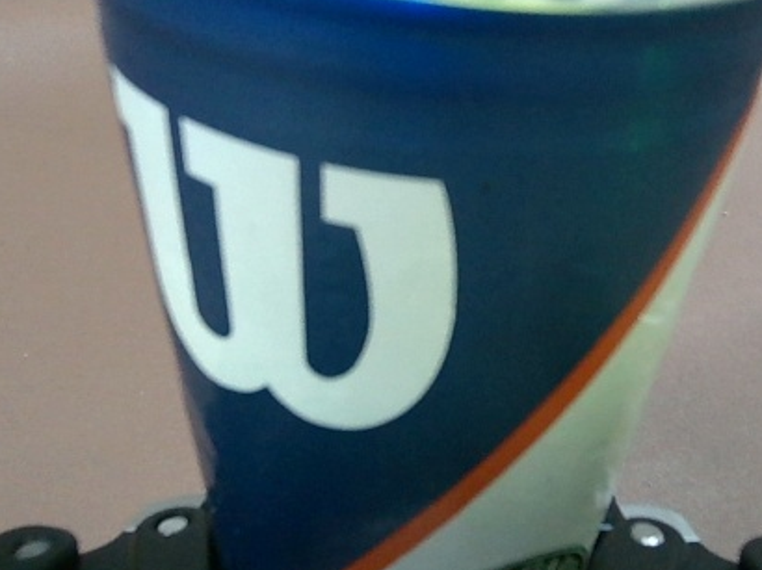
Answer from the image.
| the can separation from fingertips | 132 mm. |
